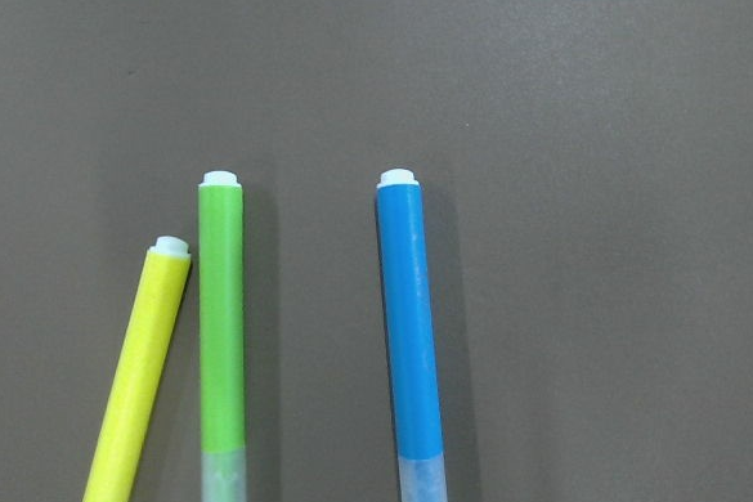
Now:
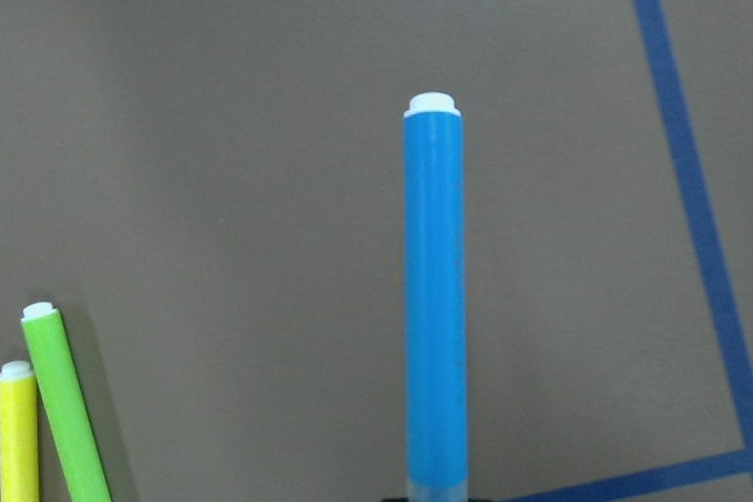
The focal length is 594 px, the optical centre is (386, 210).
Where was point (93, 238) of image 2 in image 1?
[303, 115]
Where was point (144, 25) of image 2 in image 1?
out of view
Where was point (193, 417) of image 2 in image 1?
[375, 352]
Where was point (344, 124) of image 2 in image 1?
[638, 48]
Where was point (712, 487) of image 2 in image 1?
out of view
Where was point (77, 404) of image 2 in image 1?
[238, 303]
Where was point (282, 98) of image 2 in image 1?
[570, 6]
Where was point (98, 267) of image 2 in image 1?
[301, 149]
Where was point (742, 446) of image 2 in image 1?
out of view
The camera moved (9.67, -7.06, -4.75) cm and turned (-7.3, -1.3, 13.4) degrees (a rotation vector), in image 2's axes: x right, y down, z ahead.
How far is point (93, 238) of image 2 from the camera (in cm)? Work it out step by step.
Match in image 1: (303, 115)
Lens distortion: small
Without the rotation = (303, 115) rotated by (7.3, 1.3, -13.4) degrees = (285, 58)
Disparity in x = 285 - 93 = 192 px
Pixels from centre = 285 - 386 = -101 px
Depth = (focal length * move right - pixels from centre * move ahead) / disparity = (594 * 9.67 - (-101) * (-4.75)) / 192 = (5743.98 - 479.75) / 192 = 5264.23 / 192 = 27.4 cm
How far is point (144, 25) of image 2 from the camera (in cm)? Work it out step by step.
Match in image 1: out of view, so can't triangulate
Depth: about 26.5 cm
